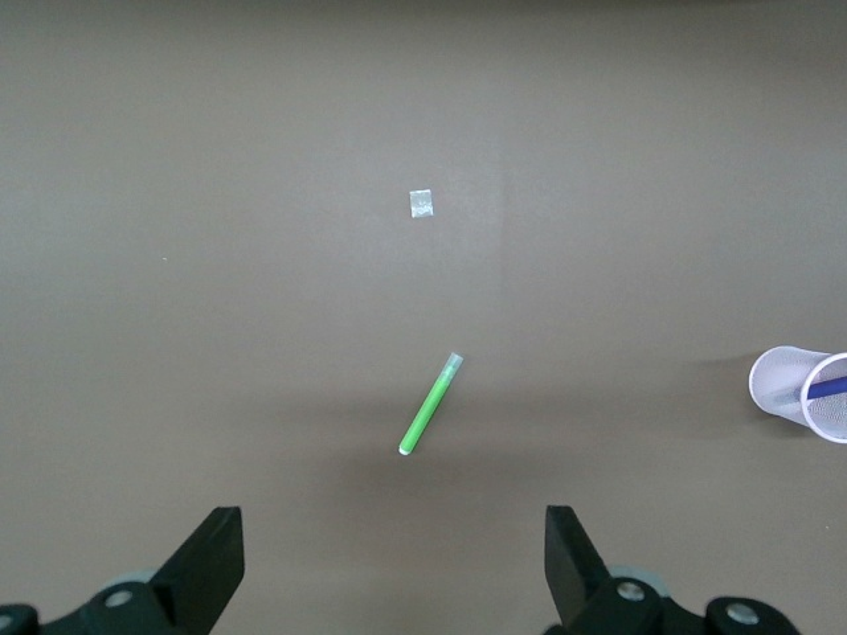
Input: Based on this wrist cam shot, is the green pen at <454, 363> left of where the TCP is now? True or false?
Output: False.
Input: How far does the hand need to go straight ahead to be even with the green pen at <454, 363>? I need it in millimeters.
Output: Close to 419 mm.
